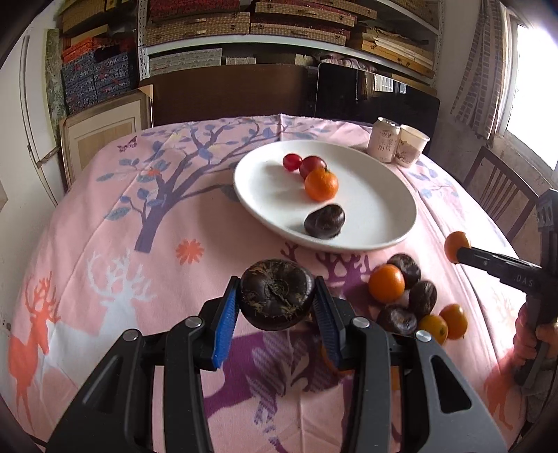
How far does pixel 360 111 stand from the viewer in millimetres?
1021

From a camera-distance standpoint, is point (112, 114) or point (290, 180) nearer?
point (290, 180)

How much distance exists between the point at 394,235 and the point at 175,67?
47.67 inches

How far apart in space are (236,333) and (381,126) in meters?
0.443

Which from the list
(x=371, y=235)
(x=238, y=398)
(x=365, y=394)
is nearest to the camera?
(x=365, y=394)

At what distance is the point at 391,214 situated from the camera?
0.892ft

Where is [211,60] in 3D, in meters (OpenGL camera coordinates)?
(-0.337, 0.875, -0.815)

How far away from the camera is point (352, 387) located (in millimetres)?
131

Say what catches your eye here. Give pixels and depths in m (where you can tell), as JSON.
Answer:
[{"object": "wooden chair", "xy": [498, 195]}, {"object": "white oval plate", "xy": [383, 223], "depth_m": 0.261}, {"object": "dark brown water chestnut", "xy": [277, 294]}]

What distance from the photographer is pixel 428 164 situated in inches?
16.76

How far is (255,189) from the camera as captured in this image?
27.9 centimetres

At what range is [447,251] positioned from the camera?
0.619 ft

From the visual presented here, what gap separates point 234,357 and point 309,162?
10.07 inches

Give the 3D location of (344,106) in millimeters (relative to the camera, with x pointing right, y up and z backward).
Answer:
(372, 672, -994)

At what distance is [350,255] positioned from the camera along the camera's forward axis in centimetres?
22.8

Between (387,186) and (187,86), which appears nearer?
(387,186)

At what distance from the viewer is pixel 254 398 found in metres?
0.124

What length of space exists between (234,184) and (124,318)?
190 millimetres
